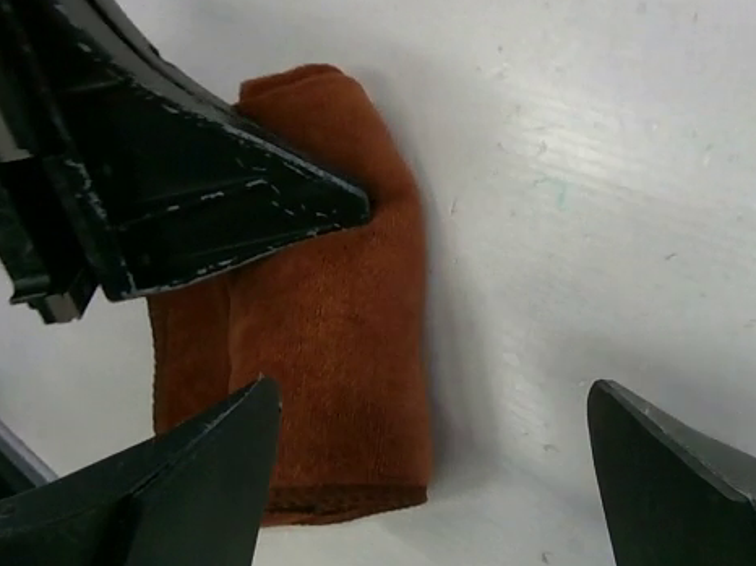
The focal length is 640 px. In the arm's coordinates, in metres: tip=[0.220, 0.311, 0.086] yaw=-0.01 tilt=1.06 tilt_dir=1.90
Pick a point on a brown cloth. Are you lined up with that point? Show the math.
Brown cloth: at (322, 317)
Where the gripper would land, going straight down: (545, 390)
Gap right in the image ≈ -0.059 m
Gap up in the image ≈ 0.024 m
Image right, in the arm's axes = (cos(yaw), sin(yaw)) = (cos(-0.01), sin(-0.01)) = (1.000, -0.010)
Image up, in the arm's axes = (-sin(yaw), cos(yaw)) = (0.010, 1.000)
Move = gap right × image right + gap up × image up = -0.059 × (1.000, -0.010) + 0.024 × (0.010, 1.000) = (-0.059, 0.025) m
Goal = tip + move = (0.220, 0.311) + (-0.059, 0.025) = (0.161, 0.336) m
Length of the move = √((-0.059)² + 0.025²) = 0.064 m
Lined up (within 0.02 m)? 0.064 ≥ 0.02, so no
